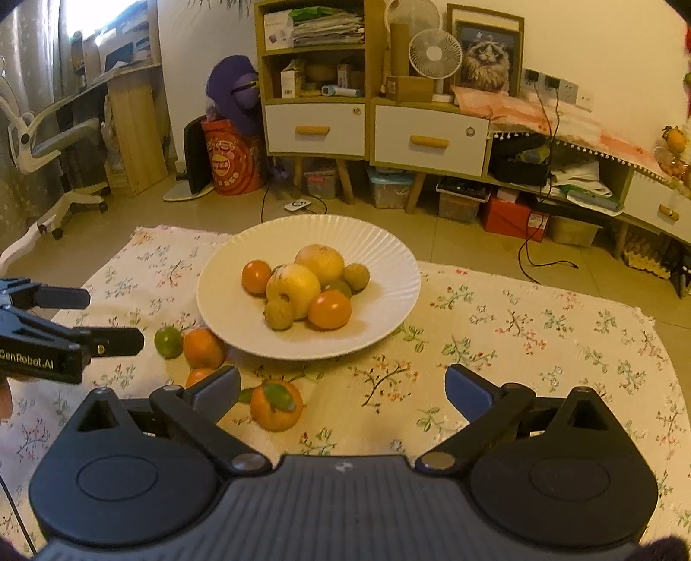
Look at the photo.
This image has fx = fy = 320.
Which is closer to where the photo was taken from, the surface at 299,137 or the surface at 80,234? Use a full sentence.
Comparing the surface at 299,137 with the surface at 80,234, the nearer to the camera is the surface at 299,137.
Tell me whether the surface at 79,245 is closer to the camera than the surface at 447,322. Return a boolean.
false
Say the depth of the surface at 146,309. [centimetres] Use a full sentence.
Along the camera's viewing axis, the surface at 146,309 is 31.0 cm out.
what is distance of the surface at 237,52 to the camera
[centimetres] Use a full sentence.
The z-distance from the camera to the surface at 237,52 is 109.5 cm.
Distance of the surface at 226,167 from the lens? [centimetres] Use a full sentence.
The surface at 226,167 is at a depth of 122.5 cm.
